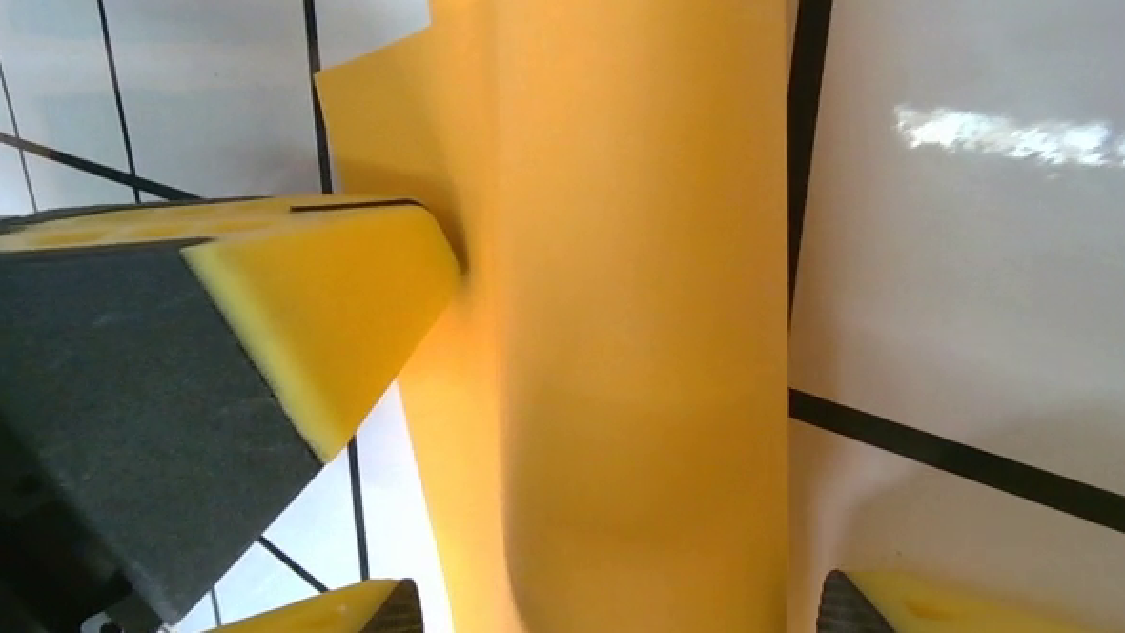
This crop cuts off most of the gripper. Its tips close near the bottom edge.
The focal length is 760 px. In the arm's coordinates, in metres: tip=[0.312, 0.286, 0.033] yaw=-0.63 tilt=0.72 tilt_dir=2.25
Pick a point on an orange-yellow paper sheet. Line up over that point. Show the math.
Orange-yellow paper sheet: pixel (586, 117)
Spot straight below the gripper: (620, 614)
Error right in the picture ~ -0.002 m
Error up in the picture ~ 0.059 m
Picture right, in the arm's axes = (cos(yaw), sin(yaw)) = (cos(-0.63), sin(-0.63)) = (0.808, -0.589)
Picture up, in the arm's axes = (-sin(yaw), cos(yaw)) = (0.589, 0.808)
Move = error right * picture right + error up * picture up = -0.002 * (0.808, -0.589) + 0.059 * (0.589, 0.808) = (0.033, 0.049) m
New position = tip + move = (0.312, 0.286) + (0.033, 0.049) = (0.345, 0.335) m
Distance to move = sqrt(0.033**2 + 0.049**2) = 0.059 m
Lined up before moving (within 0.02 m)? 0.059 >= 0.02, so no
